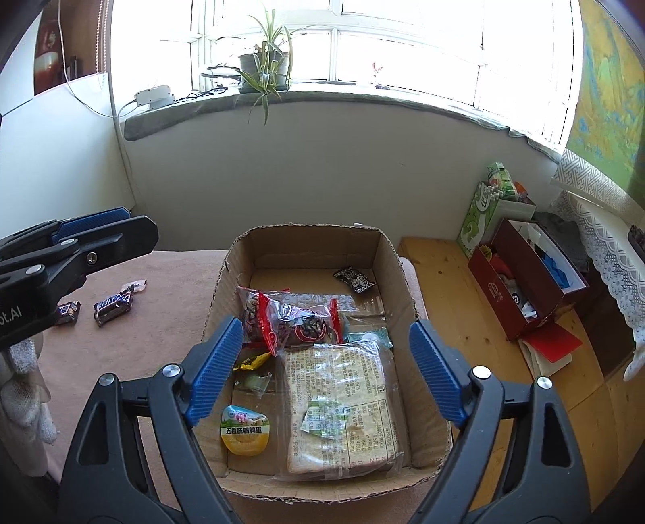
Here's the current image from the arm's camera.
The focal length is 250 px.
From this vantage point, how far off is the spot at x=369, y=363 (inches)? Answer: 7 in.
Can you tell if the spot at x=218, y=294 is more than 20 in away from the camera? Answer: Nope.
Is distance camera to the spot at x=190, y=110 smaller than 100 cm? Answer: Yep.
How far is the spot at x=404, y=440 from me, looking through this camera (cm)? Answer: 16 cm.
